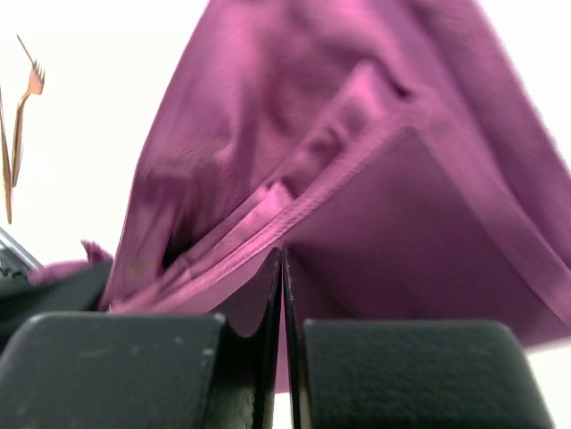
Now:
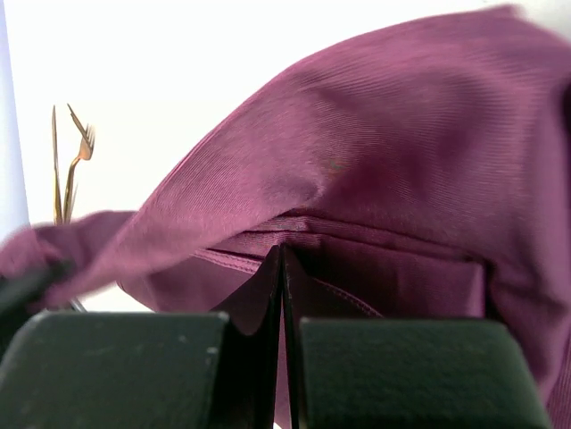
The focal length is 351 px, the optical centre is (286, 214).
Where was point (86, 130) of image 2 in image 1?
[35, 63]
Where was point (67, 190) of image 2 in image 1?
[15, 135]
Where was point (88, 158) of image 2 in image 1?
[39, 93]
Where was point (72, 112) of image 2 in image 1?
[17, 45]
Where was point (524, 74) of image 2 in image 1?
out of view
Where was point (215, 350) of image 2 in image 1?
on the gripper
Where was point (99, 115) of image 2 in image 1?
[49, 42]
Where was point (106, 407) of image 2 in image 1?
on the gripper
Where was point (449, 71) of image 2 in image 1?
out of view
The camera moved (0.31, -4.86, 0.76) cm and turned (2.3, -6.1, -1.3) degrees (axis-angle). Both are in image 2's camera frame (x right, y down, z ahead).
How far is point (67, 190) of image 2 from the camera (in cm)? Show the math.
Same point in image 1: (15, 135)
Lens distortion: small
With the camera's turn undone = (15, 135) rotated by (-2.3, 6.1, 1.3) degrees = (74, 149)
Disparity in y = 149 - 190 = -41 px
Pixels from centre = 149 - 214 = -65 px
Depth = (focal length × move down - pixels from centre × move ahead) / disparity = (351 × (-4.86) - (-65) × 0.76) / (-41) = (-1705.86 - (-49.4)) / (-41) = -1656.46 / (-41) = 40.4 cm
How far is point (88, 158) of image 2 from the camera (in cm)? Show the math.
Same point in image 1: (39, 93)
Lens distortion: small
With the camera's turn undone = (39, 93) rotated by (-2.3, 6.1, 1.3) degrees = (96, 111)
Disparity in y = 111 - 158 = -47 px
Pixels from centre = 111 - 214 = -103 px
Depth = (focal length × move down - pixels from centre × move ahead) / disparity = (351 × (-4.86) - (-103) × 0.76) / (-47) = (-1705.86 - (-78.28)) / (-47) = -1627.58 / (-47) = 34.6 cm
